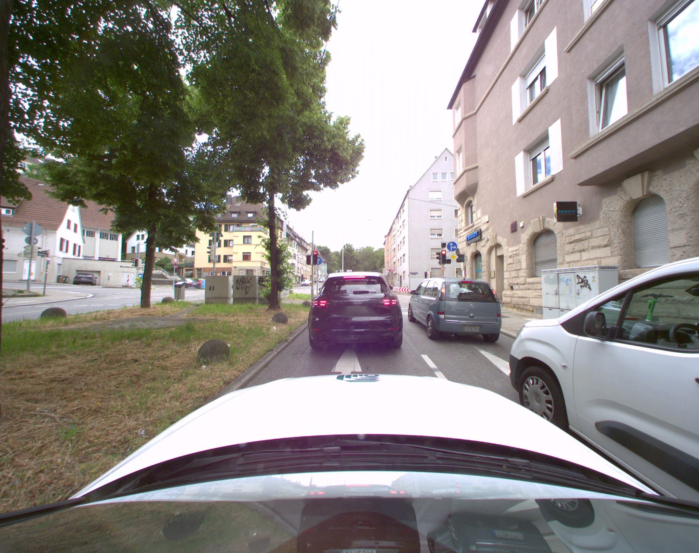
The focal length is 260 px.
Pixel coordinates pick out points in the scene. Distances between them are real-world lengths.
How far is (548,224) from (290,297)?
1490 centimetres

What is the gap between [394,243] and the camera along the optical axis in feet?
173

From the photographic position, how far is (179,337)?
5.26m

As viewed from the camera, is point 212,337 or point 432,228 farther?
point 432,228

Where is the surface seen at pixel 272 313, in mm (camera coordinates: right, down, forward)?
(-2935, 1380, 9410)

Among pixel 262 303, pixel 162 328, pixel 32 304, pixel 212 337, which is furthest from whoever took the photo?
pixel 32 304

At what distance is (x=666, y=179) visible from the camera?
19.0ft

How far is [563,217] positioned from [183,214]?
12462 millimetres

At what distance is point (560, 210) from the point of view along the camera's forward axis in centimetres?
804

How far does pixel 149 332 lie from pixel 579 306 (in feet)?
22.4

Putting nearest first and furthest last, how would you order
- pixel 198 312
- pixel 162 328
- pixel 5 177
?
1. pixel 5 177
2. pixel 162 328
3. pixel 198 312

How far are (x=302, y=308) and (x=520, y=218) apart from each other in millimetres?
10033

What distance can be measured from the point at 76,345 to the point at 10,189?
2865 mm

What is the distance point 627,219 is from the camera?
6803mm

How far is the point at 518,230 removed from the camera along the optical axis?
1123 cm

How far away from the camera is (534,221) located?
9948 millimetres

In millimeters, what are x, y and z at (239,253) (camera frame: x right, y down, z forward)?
(-20756, -3763, 47222)

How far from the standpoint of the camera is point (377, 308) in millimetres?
5026

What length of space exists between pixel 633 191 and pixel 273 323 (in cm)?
989

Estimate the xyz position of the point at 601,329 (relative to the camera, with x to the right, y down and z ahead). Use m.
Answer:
(1.98, 0.43, 2.09)

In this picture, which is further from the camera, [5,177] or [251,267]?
[251,267]

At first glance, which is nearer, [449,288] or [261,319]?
[449,288]

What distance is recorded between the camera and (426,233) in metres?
36.3
